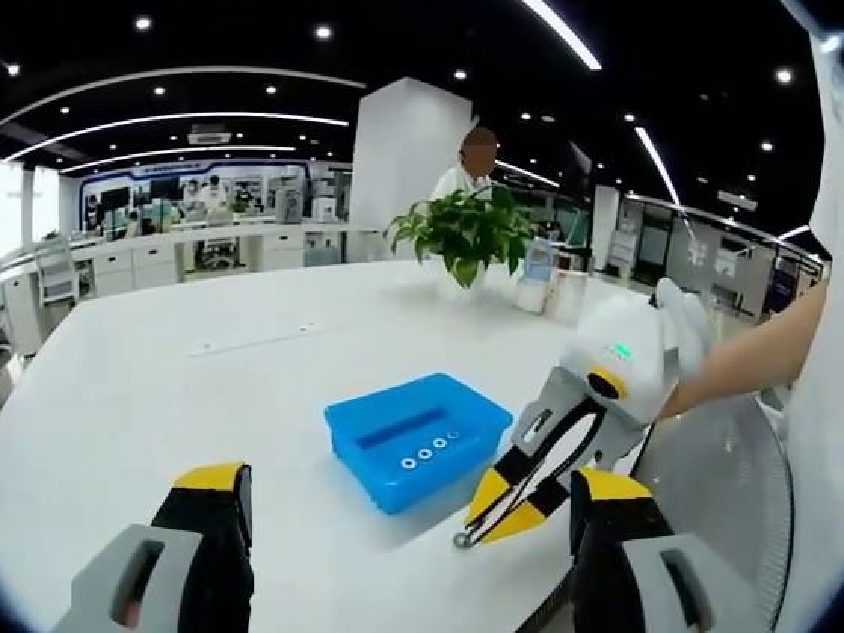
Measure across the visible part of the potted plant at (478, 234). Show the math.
Physical size ≈ 32.8 cm
Endpoints: (415, 255), (529, 219)
Size in the image = √((529 - 415)² + (255 - 219)²) = 120 px
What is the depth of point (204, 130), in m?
3.863
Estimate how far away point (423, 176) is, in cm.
301.7
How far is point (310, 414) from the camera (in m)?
0.371
